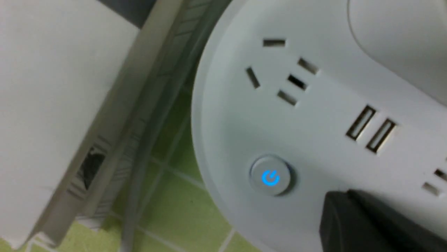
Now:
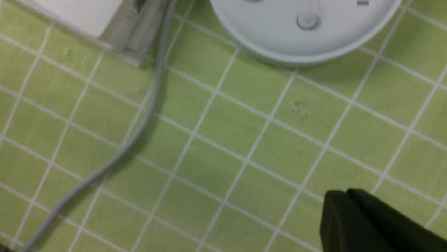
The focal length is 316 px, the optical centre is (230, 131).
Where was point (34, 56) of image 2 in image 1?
out of view
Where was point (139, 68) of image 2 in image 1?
[100, 227]
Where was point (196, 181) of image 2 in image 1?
out of view
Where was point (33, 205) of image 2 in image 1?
out of view
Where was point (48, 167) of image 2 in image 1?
out of view
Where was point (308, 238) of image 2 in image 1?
out of view
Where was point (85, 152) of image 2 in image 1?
out of view
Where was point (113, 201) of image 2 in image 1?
out of view
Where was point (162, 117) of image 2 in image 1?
out of view
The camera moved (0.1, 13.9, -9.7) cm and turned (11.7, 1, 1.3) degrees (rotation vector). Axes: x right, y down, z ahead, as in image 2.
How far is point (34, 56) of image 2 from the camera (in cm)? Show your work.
Same point in image 1: out of view, so can't triangulate
Estimated depth ~ 26.3 cm
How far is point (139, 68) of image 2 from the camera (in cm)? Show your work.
Same point in image 1: (100, 227)
Lens distortion: small
Corrected for the turn = (100, 227) rotated by (-11.7, -1, -1.3) degrees = (84, 308)
Disparity in y = 308 - 68 = 240 px
Pixels from centre = 308 - 131 = 177 px
Depth = (focal length * move down - pixels from centre * move ahead) / disparity = (316 * 13.9 - 177 * (-9.7)) / 240 = (4392.4 - (-1716.9)) / 240 = 6109.3 / 240 = 25.5 cm
